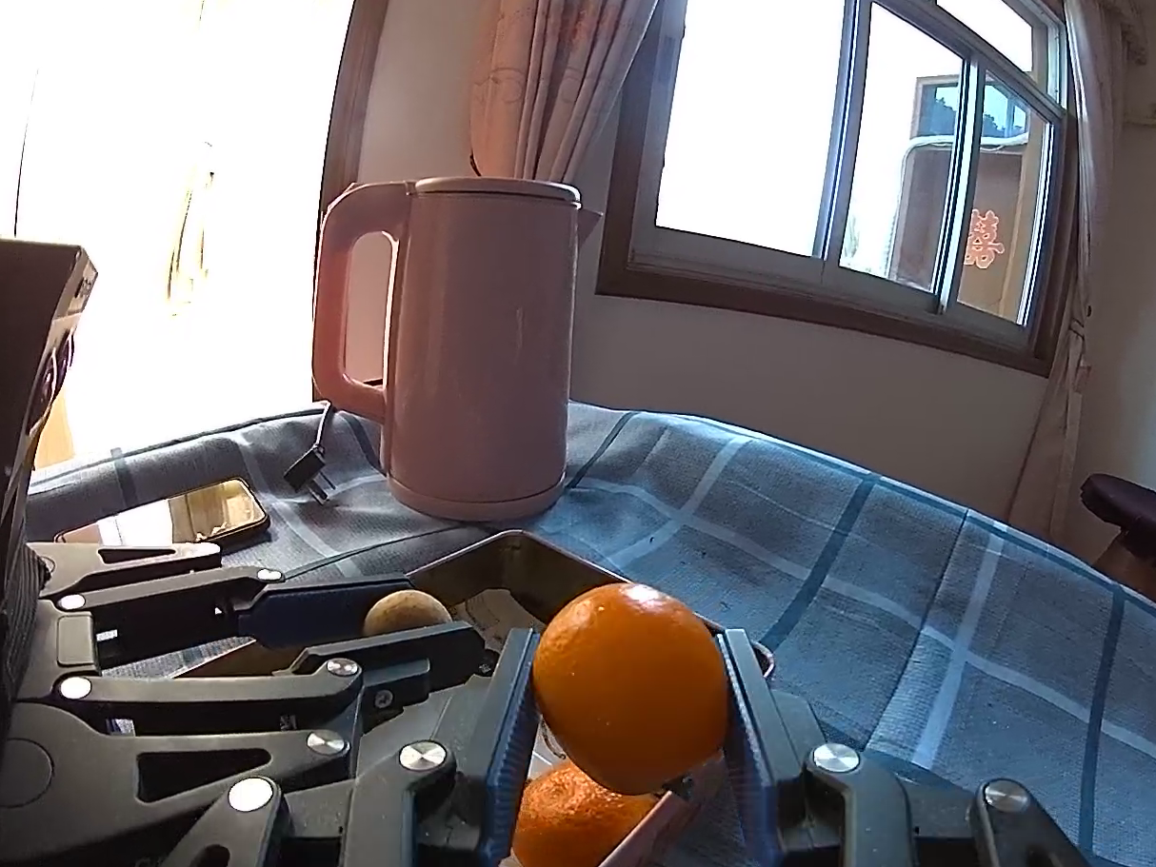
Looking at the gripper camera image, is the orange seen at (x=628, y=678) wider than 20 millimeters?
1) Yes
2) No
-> 1
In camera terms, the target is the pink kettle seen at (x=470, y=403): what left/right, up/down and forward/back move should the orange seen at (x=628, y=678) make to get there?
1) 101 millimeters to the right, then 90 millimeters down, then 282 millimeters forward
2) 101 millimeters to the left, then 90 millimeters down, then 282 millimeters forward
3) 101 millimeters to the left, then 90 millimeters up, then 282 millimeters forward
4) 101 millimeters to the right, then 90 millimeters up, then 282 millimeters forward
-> 3
